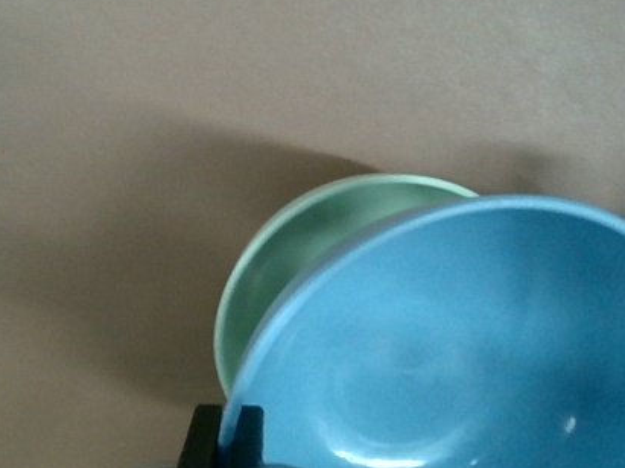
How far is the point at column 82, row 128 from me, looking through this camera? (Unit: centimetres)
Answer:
About 24.0 cm.
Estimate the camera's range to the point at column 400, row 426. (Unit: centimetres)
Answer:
About 20.4 cm.
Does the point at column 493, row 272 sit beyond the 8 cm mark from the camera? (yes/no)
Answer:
Yes.
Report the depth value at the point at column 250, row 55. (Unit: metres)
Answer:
About 0.243 m.
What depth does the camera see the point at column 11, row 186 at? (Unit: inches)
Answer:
About 9.5 in.
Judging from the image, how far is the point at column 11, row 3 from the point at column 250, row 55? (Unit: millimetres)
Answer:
About 96 mm.
